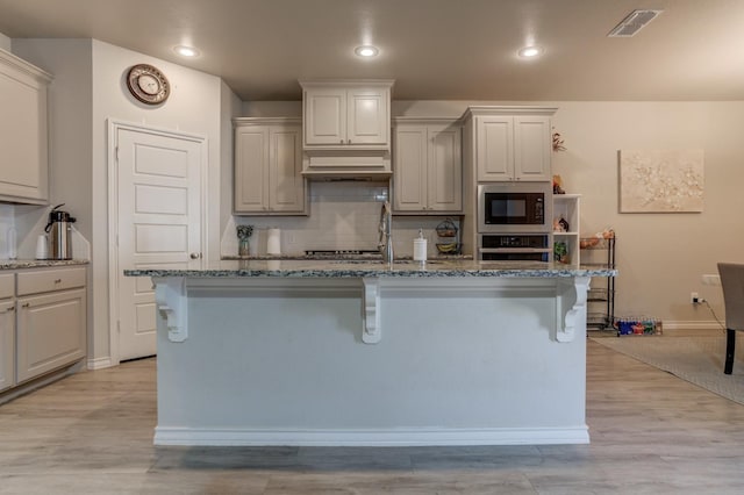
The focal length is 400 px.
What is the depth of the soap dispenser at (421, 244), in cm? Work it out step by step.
Edges: (420, 229), (420, 262)
Actual span ≈ 18.0 cm
Apparent span = 262 − 229 = 33 px
Depth = focal length × actual span / apparent span = 400 × 18.0 / 33 = 218.2 cm
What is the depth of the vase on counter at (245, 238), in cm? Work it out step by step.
Edges: (244, 224), (244, 256)
Actual span ≈ 35.9 cm
Apparent span = 256 − 224 = 32 px
Depth = focal length × actual span / apparent span = 400 × 35.9 / 32 = 448.8 cm
